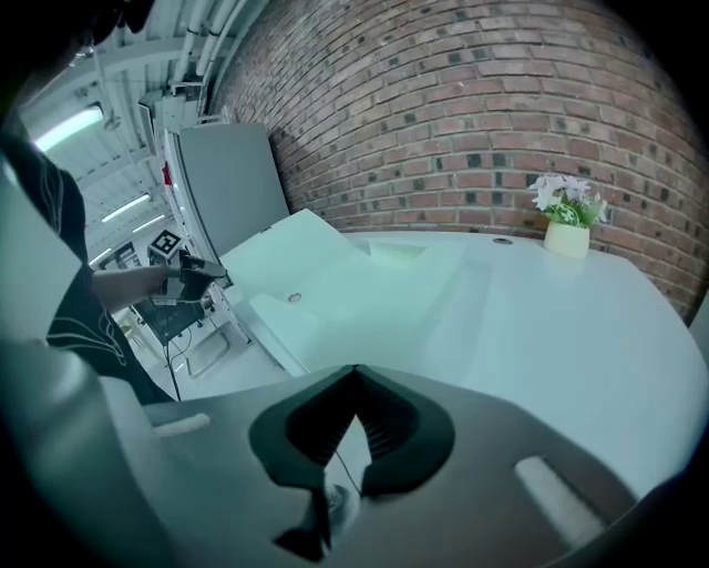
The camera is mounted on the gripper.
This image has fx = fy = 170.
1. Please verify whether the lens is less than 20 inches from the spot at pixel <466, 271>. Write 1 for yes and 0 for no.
1
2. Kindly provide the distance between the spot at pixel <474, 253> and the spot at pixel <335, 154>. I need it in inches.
28
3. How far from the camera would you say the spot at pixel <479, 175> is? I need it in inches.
15
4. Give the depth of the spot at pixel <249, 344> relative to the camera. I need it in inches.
52
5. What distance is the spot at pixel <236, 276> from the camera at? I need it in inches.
15
